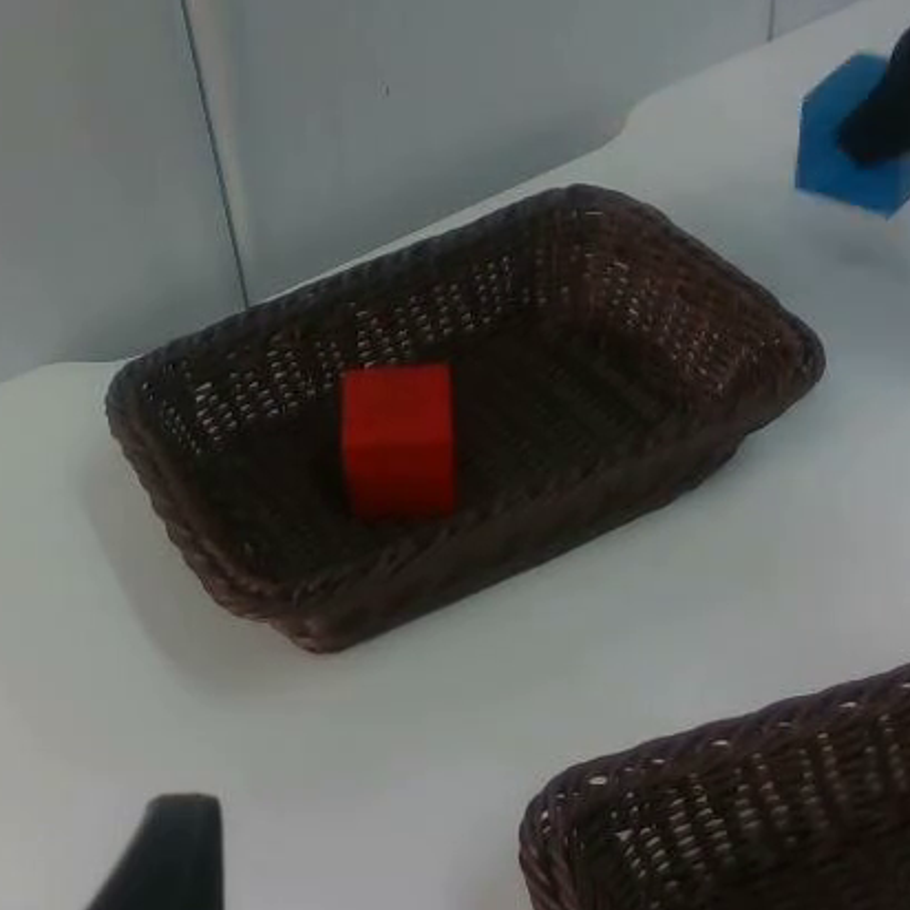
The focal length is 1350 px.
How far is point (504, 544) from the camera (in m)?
0.581
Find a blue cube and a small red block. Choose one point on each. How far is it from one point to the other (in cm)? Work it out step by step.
Blue cube: at (827, 173), depth ≈ 63.5 cm
Small red block: at (398, 431), depth ≈ 59.8 cm
Gap across the image ≈ 23.6 cm
Depth gap = 63.5 − 59.8 = 3.7 cm
Total distance = √(gap across the image² + depth gap²) = √(23.6² + 3.7²) = 23.9 cm
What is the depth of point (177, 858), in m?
0.097
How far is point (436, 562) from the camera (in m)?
0.556
